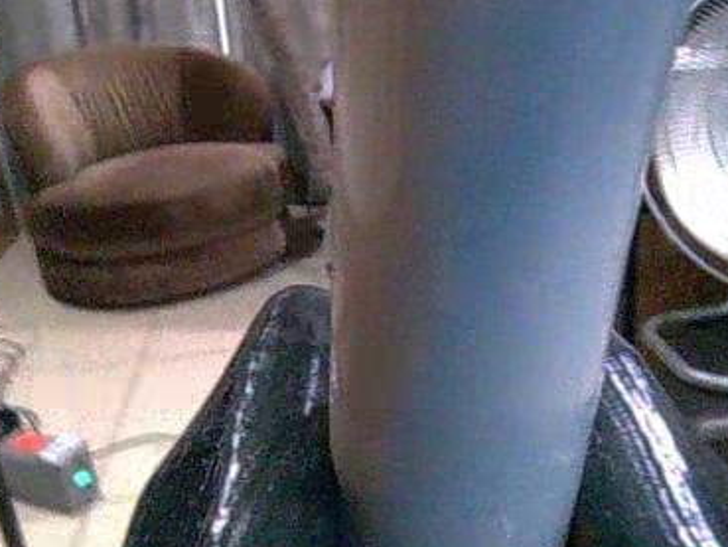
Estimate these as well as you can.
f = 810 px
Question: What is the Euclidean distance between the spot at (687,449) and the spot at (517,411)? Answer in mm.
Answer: The estimated distance from the spot at (517,411) to the spot at (687,449) is 28 mm.

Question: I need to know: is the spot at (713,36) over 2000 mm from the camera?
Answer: No

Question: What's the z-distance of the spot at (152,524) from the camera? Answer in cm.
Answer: Relative to the camera, the spot at (152,524) sits at a depth of 6.1 cm.

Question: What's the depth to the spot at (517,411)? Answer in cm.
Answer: The spot at (517,411) has a depth from the camera of 5.6 cm.

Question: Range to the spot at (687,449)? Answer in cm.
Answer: The spot at (687,449) is at a depth of 7.5 cm.

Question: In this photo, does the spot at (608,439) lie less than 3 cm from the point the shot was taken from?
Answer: No

